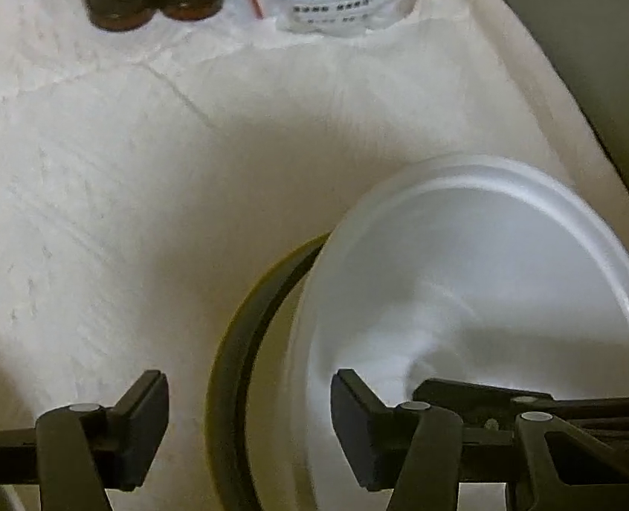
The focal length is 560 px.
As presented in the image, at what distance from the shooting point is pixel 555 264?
182mm

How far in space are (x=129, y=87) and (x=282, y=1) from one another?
0.333ft

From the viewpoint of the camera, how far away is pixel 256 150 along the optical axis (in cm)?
29.2

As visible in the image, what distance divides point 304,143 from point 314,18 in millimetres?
81

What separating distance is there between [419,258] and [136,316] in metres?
0.131

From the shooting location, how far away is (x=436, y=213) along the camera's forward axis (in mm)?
178

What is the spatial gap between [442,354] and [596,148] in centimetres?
18.6

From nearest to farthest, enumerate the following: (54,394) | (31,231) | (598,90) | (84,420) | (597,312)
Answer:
1. (84,420)
2. (597,312)
3. (54,394)
4. (31,231)
5. (598,90)

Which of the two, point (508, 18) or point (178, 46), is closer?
point (178, 46)

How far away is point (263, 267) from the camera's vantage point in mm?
269

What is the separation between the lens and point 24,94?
0.888ft

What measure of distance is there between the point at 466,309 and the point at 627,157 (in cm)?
18.2

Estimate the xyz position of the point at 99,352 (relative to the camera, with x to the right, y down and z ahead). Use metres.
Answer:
(-0.095, 0.044, 0.234)

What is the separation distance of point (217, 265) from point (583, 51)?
260mm

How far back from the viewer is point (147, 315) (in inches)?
9.66

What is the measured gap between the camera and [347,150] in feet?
1.003

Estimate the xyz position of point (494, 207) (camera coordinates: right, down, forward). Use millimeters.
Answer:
(60, -15, 177)

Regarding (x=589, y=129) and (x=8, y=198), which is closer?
(x=8, y=198)

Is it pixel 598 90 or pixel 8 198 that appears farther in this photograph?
pixel 598 90

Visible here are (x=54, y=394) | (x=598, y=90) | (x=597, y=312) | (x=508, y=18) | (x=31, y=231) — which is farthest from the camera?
(x=508, y=18)

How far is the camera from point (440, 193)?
171mm

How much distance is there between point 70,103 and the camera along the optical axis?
276mm

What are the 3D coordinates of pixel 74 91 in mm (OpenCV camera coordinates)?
(-131, -92, 279)
